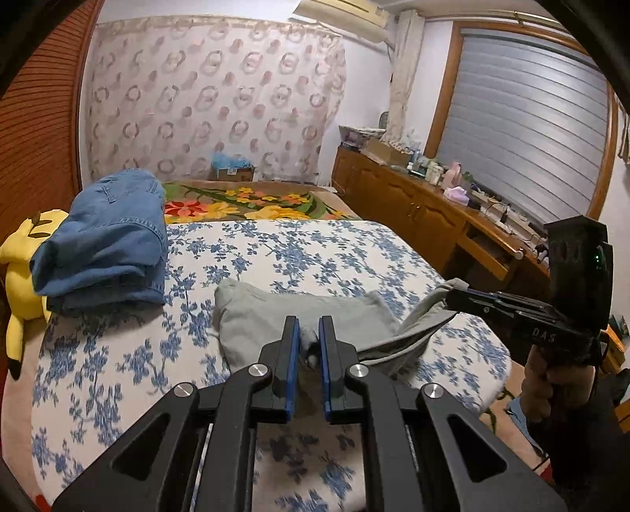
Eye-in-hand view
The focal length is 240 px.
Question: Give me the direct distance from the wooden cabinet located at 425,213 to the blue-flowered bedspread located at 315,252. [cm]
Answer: 129.0 cm.

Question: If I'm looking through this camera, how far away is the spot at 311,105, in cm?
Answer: 182.0 cm.

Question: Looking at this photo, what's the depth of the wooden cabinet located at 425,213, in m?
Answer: 1.431 m.

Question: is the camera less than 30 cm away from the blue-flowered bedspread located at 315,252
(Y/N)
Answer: N.

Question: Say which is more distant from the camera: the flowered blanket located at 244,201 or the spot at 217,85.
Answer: The spot at 217,85.

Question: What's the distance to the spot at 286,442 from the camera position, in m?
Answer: 0.171 m.

